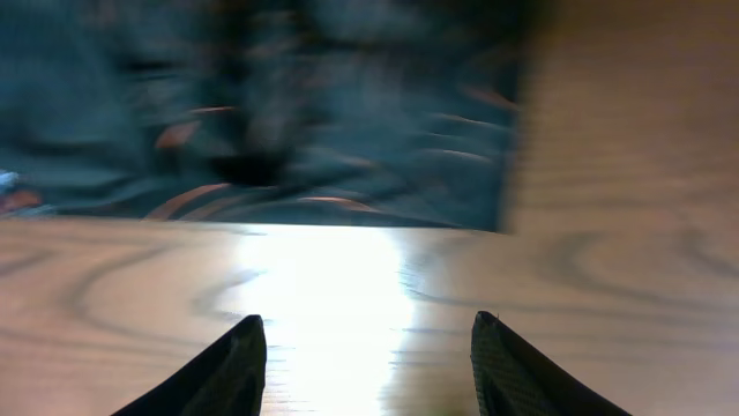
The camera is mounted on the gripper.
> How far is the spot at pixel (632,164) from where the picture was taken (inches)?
8.3 inches.
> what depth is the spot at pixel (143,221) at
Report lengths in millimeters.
239 millimeters.
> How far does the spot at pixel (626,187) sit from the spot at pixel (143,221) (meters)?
0.295 meters.
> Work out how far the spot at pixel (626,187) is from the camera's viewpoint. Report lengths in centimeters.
21.5 centimeters.
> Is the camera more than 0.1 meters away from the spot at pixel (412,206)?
Yep.
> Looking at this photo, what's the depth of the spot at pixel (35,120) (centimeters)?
22.2 centimeters.
